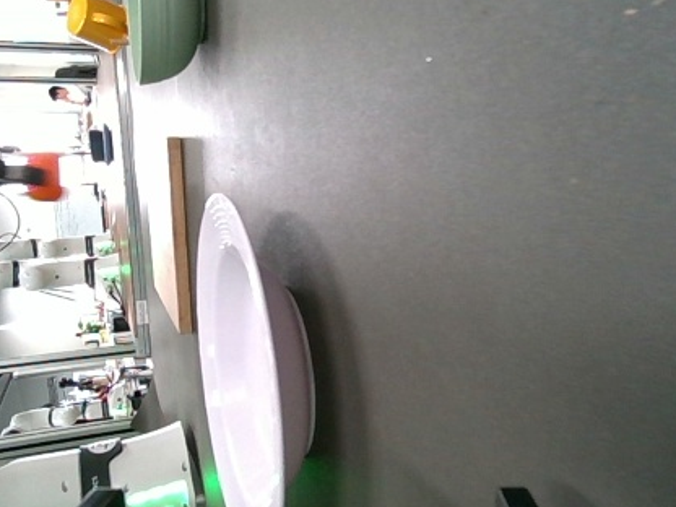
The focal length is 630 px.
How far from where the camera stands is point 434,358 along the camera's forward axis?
0.703ft

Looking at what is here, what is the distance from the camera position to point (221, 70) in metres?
0.50

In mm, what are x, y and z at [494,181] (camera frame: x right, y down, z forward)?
(44, -20, 177)

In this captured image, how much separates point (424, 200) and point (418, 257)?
0.067 feet

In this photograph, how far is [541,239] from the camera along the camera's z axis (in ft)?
0.53

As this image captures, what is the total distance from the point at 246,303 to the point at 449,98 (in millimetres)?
255

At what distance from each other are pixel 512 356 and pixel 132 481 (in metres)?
0.77

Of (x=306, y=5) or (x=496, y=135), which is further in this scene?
(x=306, y=5)

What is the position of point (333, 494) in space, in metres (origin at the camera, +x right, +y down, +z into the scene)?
(-0.002, 0.126, 0.321)

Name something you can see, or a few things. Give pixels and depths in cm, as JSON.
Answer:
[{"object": "plate", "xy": [242, 381], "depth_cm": 43.6}]

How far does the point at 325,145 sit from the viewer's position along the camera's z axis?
29.7 cm

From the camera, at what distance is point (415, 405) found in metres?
0.23

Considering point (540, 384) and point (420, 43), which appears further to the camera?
point (420, 43)

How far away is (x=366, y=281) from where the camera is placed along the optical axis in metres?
0.26

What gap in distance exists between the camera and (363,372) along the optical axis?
0.27 m

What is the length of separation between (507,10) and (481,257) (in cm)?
6.7

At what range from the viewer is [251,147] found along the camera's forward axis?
1.412 feet

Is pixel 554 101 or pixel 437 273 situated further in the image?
pixel 437 273
